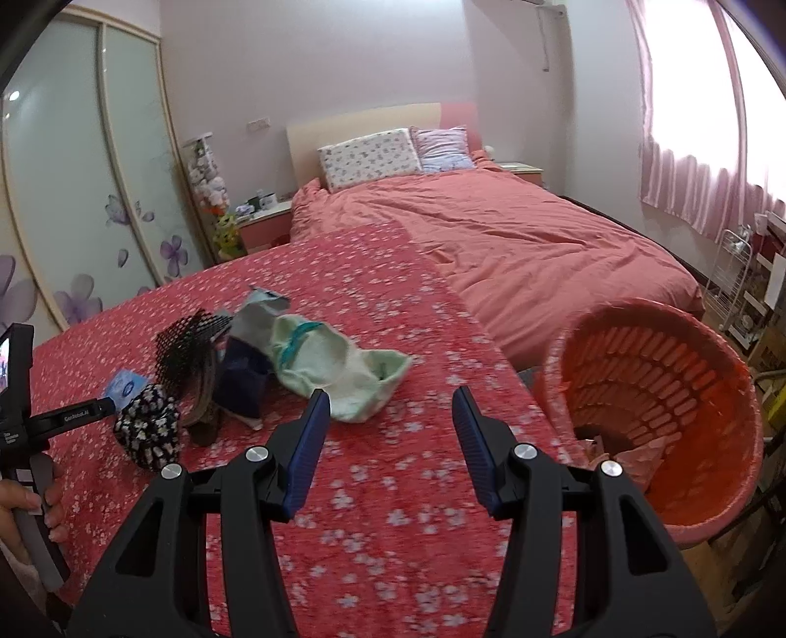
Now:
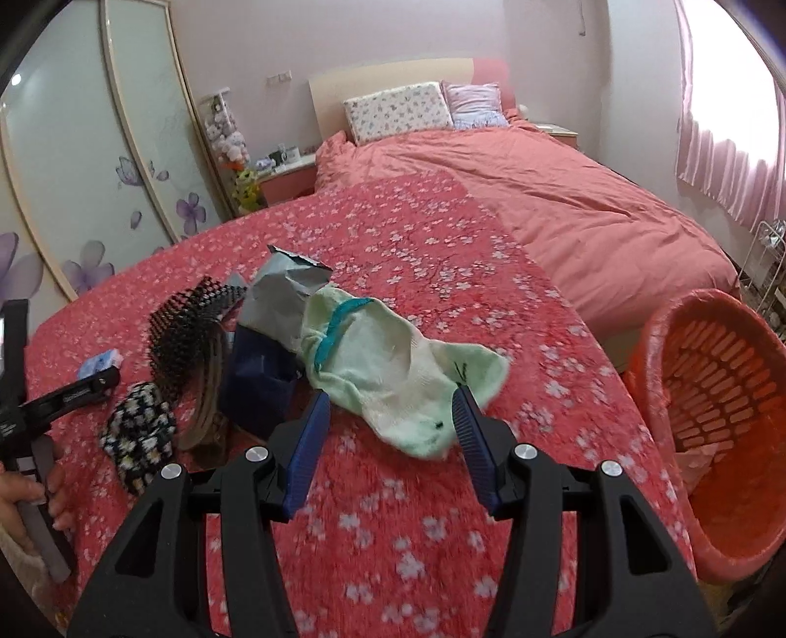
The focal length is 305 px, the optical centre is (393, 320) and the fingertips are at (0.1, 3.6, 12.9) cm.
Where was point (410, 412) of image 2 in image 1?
[343, 397]
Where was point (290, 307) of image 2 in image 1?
[264, 324]
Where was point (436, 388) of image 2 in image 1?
[362, 380]
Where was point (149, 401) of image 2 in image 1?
[160, 393]
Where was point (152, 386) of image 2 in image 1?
[160, 386]
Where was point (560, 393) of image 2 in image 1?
[459, 383]
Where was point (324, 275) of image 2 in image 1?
[288, 303]
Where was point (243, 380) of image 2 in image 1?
[232, 374]
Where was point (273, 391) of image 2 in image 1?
[252, 380]
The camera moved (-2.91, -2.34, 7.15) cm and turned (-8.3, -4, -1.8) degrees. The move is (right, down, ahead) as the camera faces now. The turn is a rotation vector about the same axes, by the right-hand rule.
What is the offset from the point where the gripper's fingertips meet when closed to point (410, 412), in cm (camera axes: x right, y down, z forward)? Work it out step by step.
In image 1: (343, 397)
Lens distortion: small
Without the rotation = (343, 397) rotated by (8.3, 4, 1.8) degrees = (364, 350)
Parallax in y = 350 − 412 = -62 px
Pixels from centre = 350 − 320 = 30 px
Depth = (focal length × move down − pixels from centre × move ahead) / parallax = (305 × (-2.34) − 30 × 7.15) / (-62) = (-713.7 − 214.5) / (-62) = -928.2 / (-62) = 15.0 cm
Right of the camera ≈ 0.9 cm
Down from the camera ≈ 4.7 cm
From the fingertips = (right, down, depth) − fingertips = (0.9, 4.7, 15.0) − (0.1, 3.6, 12.9) = (0.8, 1.1, 2.1) cm
Is that point where the fingertips would close? no
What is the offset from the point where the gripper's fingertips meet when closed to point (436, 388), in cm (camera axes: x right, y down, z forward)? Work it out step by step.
In image 1: (362, 380)
Lens distortion: small
Without the rotation = (362, 380) rotated by (8.3, 4, 1.8) degrees = (383, 334)
Parallax in y = 334 − 388 = -54 px
Pixels from centre = 334 − 320 = 14 px
Depth = (focal length × move down − pixels from centre × move ahead) / parallax = (305 × (-2.34) − 14 × 7.15) / (-54) = (-713.7 − 100.1) / (-54) = -813.8 / (-54) = 15.1 cm
Right of the camera ≈ 2.2 cm
Down from the camera ≈ 3.5 cm
From the fingertips = (right, down, depth) − fingertips = (2.2, 3.5, 15.1) − (0.1, 3.6, 12.9) = (2.1, -0.1, 2.2) cm
Is that point where the fingertips would close? no
